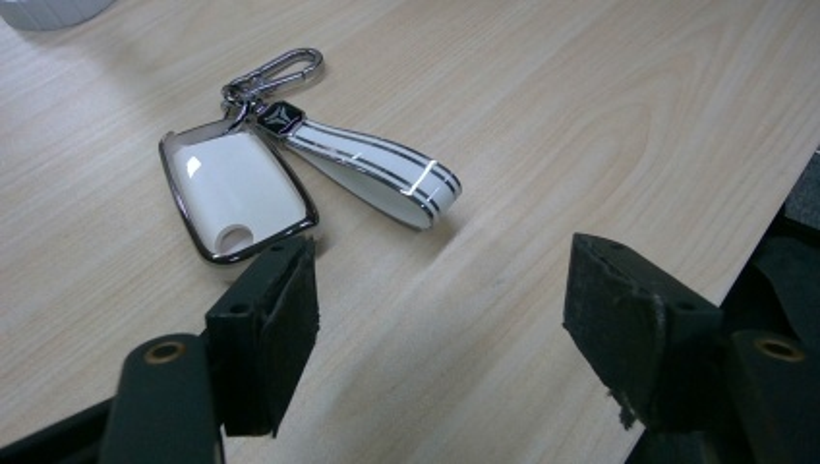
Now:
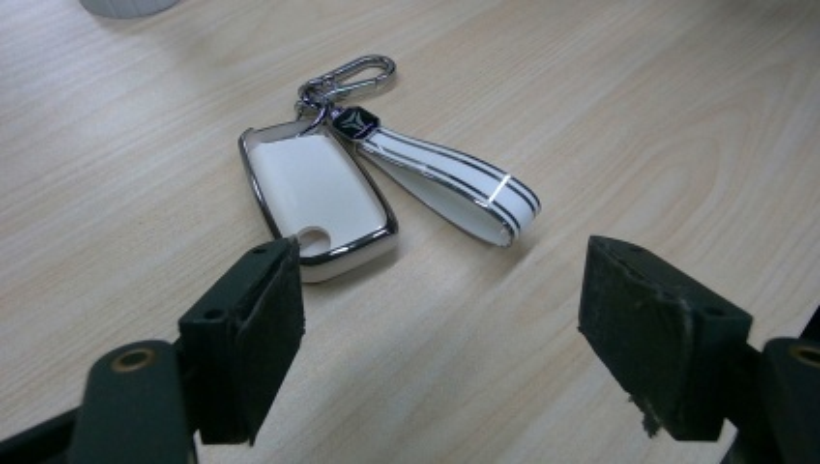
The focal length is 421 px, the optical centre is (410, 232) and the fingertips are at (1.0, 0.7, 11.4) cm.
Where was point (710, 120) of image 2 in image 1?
[642, 86]
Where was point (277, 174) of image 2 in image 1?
[201, 176]
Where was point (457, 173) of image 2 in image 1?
[382, 162]
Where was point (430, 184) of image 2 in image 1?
[356, 175]
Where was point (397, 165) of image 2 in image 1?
[324, 157]
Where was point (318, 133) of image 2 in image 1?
[243, 131]
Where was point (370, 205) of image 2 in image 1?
[293, 200]
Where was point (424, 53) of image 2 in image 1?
[354, 41]
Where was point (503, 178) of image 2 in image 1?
[428, 164]
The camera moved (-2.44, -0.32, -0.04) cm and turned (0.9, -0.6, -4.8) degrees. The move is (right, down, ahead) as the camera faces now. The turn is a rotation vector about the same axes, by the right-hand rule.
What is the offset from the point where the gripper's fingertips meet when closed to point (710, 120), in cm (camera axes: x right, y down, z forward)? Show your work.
Same point in image 1: (642, 86)
Lens distortion: small
With the camera's turn undone = (642, 86) rotated by (-0.9, 0.6, 4.8) degrees = (658, 113)
Shift in x = 658 - 710 = -52 px
Pixels from centre = 658 - 410 = 248 px
Depth = (focal length × move right - pixels from centre × move ahead) / shift = (421 × (-2.44) - 248 × (-0.04)) / (-52) = (-1027.24 - (-9.92)) / (-52) = -1017.32 / (-52) = 19.6 cm
Right of the camera ≈ 14.1 cm
Down from the camera ≈ -5.3 cm
Offset = (right, down, depth) - fingertips = (14.1, -5.3, 19.6) - (1.0, 0.7, 11.4) = (13.1, -6.0, 8.2) cm
Would closing now pinch that exact spot? no
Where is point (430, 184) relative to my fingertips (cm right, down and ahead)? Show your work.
Same point in image 1: (356, 175)
Lens distortion: small
With the camera's turn undone = (356, 175) rotated by (-0.9, 0.6, 4.8) degrees = (365, 178)
Shift in x = 365 - 430 = -65 px
Pixels from centre = 365 - 410 = -45 px
Depth = (focal length × move right - pixels from centre × move ahead) / shift = (421 × (-2.44) - (-45) × (-0.04)) / (-65) = (-1027.24 - 1.8) / (-65) = -1029.04 / (-65) = 15.8 cm
Right of the camera = (x - centre x) × depth / focal length = (430 - 410) × 15.8 / 421 = 0.8 cm
Down from the camera = (y - centre y) × depth / focal length = (184 - 232) × 15.8 / 421 = -1.8 cm
Offset = (right, down, depth) - fingertips = (0.8, -1.8, 15.8) - (1.0, 0.7, 11.4) = (-0.2, -2.5, 4.4) cm
Would closing now pinch that exact spot? no
